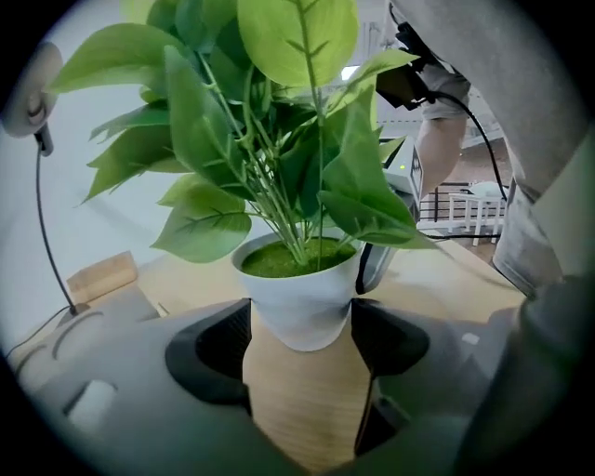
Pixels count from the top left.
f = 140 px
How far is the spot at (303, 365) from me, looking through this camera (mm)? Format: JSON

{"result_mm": 91}

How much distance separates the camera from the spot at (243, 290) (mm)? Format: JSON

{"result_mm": 202}

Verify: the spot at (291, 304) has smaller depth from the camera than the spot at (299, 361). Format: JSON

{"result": true}

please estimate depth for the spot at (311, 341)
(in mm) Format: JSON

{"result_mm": 84}

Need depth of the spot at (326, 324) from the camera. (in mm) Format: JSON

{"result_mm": 79}

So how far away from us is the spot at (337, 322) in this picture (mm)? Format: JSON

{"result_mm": 84}

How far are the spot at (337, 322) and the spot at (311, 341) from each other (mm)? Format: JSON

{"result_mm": 23}

